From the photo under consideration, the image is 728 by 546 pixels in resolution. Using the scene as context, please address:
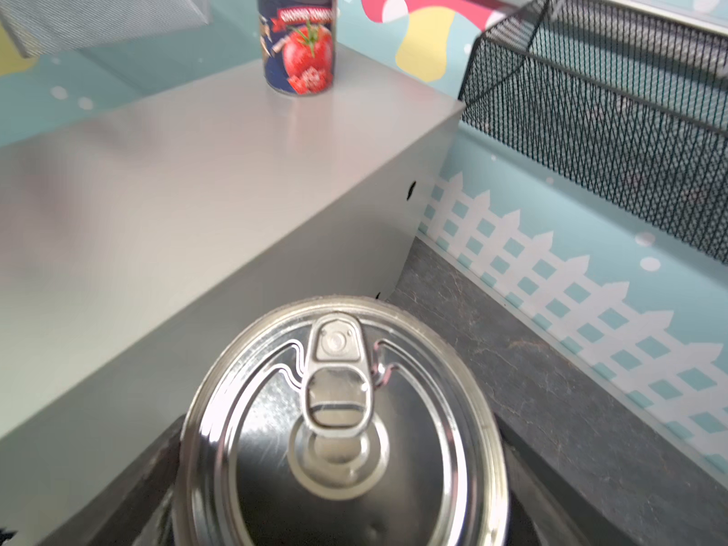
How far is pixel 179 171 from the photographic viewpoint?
0.713 ft

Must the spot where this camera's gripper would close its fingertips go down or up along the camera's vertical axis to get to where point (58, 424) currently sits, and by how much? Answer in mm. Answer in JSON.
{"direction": "down", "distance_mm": 22}

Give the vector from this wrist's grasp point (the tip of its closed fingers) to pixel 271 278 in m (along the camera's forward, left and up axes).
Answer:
(0.119, 0.058, 0.043)

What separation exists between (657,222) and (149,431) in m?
0.435

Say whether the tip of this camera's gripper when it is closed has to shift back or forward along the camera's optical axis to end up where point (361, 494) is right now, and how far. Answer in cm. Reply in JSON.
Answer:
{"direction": "back", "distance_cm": 2.0}

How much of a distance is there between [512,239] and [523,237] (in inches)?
0.76

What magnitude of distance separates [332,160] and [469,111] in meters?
0.188

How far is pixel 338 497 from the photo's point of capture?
0.248 feet

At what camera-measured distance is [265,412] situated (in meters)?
0.085

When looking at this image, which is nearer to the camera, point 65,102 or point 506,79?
point 506,79

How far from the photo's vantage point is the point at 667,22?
31.6 centimetres

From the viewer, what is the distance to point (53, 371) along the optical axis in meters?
0.134

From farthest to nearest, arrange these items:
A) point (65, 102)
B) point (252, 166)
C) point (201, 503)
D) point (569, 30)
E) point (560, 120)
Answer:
point (65, 102), point (569, 30), point (560, 120), point (252, 166), point (201, 503)

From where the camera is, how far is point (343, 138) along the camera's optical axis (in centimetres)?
26.7

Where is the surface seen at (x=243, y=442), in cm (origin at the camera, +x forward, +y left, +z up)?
(8.2, 3.3, -4.2)

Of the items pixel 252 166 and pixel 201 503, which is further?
pixel 252 166

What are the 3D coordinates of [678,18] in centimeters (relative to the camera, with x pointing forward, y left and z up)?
(31.1, -29.9, 22.9)

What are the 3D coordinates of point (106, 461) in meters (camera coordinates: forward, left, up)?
(0.184, 0.163, -0.111)

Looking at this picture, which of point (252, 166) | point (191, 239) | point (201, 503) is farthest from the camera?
point (252, 166)

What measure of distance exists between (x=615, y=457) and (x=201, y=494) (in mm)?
643

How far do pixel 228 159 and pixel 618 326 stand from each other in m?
0.628

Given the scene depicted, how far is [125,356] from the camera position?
0.483 feet

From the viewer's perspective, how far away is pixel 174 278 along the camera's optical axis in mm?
170

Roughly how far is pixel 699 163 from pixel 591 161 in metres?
0.065

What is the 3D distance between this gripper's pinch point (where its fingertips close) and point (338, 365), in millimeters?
23

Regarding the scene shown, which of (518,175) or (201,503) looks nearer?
(201,503)

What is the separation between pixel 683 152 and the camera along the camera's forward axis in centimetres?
24.6
